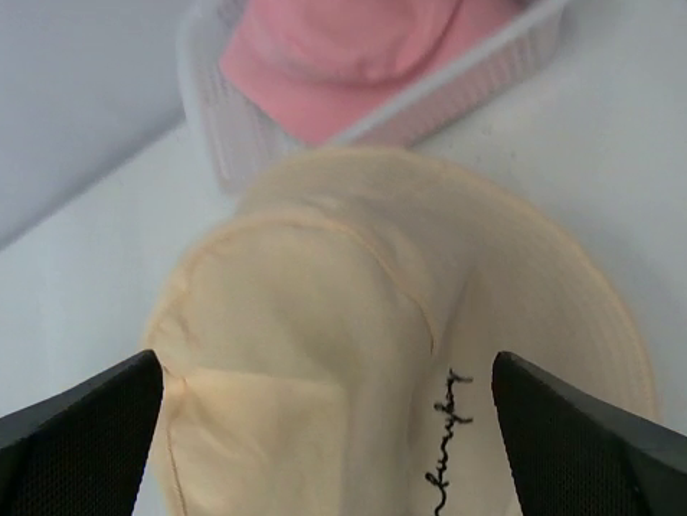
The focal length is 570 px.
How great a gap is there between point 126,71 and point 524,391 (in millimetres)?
650

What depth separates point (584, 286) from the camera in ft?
0.890

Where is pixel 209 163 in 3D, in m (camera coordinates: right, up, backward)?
(-0.124, 0.086, -0.523)

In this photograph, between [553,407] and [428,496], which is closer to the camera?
[553,407]

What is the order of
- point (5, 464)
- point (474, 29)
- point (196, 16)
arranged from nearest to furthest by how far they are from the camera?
point (5, 464) → point (474, 29) → point (196, 16)

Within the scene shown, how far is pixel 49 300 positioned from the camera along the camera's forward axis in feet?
2.492

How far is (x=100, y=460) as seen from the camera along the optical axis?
10.7cm

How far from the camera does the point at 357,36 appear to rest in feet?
1.601

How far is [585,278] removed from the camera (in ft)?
0.891

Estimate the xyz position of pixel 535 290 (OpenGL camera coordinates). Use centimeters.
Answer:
(9.2, -1.6, -27.1)

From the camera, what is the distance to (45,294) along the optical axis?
30.23 inches

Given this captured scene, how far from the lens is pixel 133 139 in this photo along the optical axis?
74.6 cm

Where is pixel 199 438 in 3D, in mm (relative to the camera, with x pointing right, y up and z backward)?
(-62, -78, -238)

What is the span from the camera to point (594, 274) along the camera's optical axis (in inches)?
10.62

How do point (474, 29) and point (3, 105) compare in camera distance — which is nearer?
point (474, 29)

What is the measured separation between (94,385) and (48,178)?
756 mm

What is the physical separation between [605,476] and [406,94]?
381 millimetres

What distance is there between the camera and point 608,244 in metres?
0.430

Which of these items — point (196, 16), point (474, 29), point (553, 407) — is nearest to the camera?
point (553, 407)

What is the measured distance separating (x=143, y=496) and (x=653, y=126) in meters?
0.585

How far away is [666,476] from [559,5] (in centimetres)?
39.6

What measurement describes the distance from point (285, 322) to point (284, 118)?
16.76 inches

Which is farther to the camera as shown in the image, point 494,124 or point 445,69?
point 494,124
